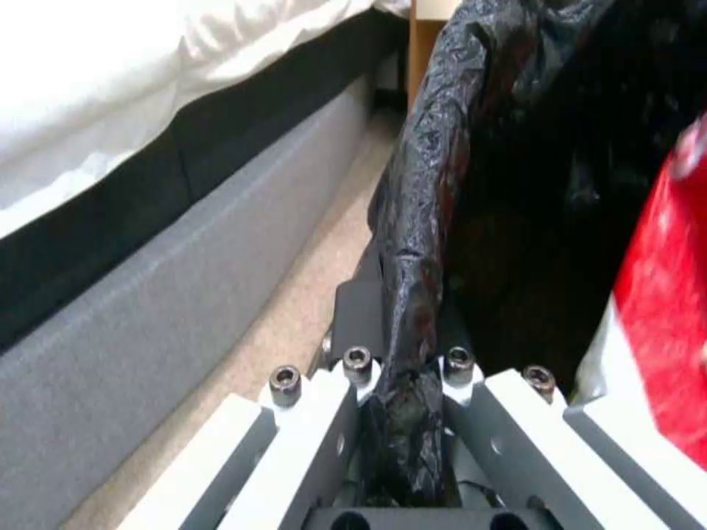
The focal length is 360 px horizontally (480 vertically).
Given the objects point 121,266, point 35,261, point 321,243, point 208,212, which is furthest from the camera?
point 321,243

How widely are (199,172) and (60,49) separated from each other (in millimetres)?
219

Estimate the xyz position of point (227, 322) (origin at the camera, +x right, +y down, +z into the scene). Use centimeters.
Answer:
(-19.9, 6.4, 56.6)

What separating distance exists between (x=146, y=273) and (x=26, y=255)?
115mm

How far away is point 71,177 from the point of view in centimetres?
32.0

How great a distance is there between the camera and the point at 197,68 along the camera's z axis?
40.9 centimetres

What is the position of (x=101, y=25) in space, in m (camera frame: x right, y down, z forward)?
(-0.213, -0.154, 0.303)

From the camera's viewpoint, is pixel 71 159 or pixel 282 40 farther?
pixel 282 40

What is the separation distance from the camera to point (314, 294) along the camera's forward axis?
665 millimetres

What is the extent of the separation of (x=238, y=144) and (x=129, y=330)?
0.829 ft

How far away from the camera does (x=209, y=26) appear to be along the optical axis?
40.0 centimetres

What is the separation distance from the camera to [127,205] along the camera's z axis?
1.346 feet

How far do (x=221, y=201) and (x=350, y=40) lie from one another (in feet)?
1.434

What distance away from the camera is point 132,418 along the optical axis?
45.4 cm

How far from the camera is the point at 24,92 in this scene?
26.6 cm

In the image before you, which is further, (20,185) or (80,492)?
(80,492)

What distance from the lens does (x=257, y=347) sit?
585mm
